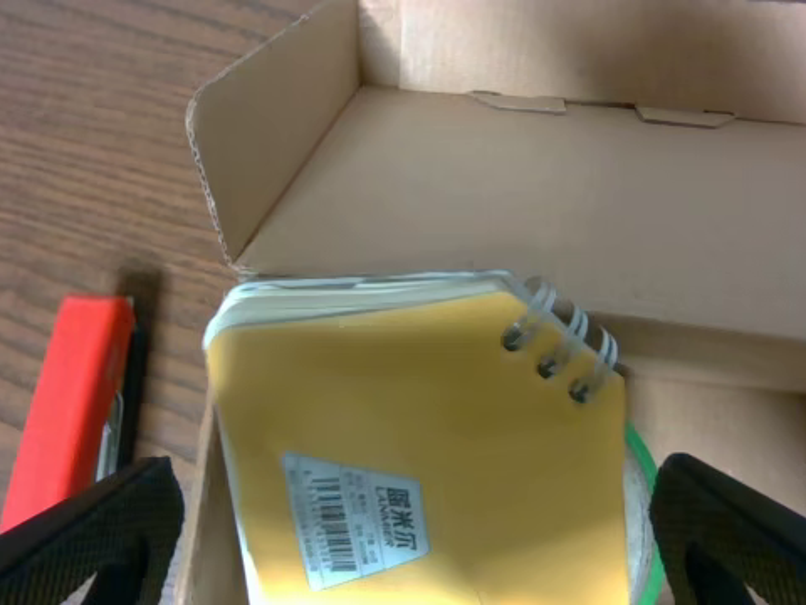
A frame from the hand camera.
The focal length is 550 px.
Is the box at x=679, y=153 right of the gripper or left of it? right
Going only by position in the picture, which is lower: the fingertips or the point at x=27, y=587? the point at x=27, y=587
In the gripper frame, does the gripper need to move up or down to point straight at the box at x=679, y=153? up
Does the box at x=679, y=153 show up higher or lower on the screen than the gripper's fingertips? higher
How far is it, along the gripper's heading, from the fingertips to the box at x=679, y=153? roughly 0.113 metres
